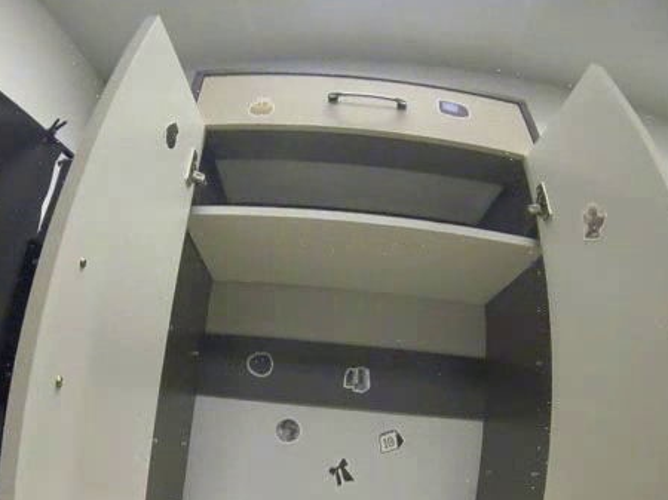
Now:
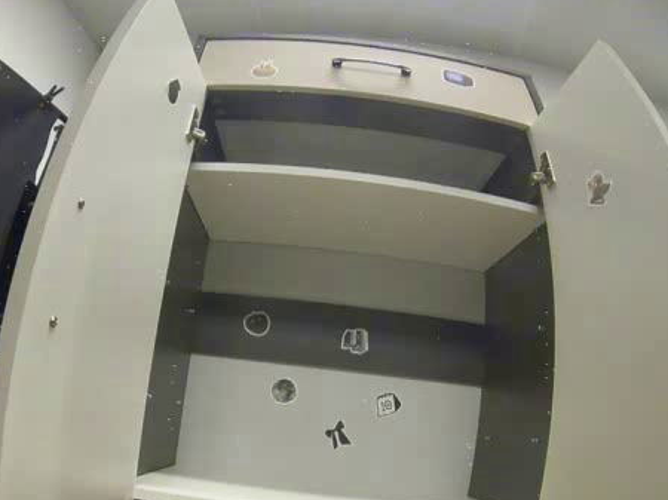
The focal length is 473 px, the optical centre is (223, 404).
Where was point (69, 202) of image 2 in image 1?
[71, 259]
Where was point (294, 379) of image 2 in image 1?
[298, 418]
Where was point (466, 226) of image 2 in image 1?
[464, 261]
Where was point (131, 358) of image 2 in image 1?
[137, 402]
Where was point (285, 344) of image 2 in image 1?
[288, 385]
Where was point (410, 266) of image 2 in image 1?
[410, 302]
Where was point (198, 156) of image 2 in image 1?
[198, 200]
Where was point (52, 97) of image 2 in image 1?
[55, 131]
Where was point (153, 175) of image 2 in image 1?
[155, 221]
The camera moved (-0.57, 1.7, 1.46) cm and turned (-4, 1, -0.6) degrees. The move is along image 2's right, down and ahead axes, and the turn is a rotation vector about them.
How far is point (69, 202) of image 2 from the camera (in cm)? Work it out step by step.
In image 1: (71, 259)
Lens distortion: too large to triangulate
Depth by eye ≈ 26.4 cm
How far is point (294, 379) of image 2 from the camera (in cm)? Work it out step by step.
In image 1: (298, 418)
Lens distortion: small
Corrected for the turn = (298, 418) rotated by (4, -1, 0.6) degrees = (290, 386)
Parallax in y = 386 − 379 = 7 px, too small to triangulate
Depth by eye ≈ 72.8 cm
